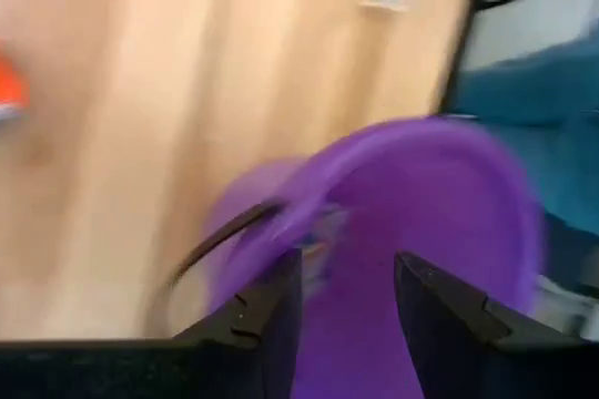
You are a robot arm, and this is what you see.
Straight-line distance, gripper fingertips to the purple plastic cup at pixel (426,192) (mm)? 82 millimetres
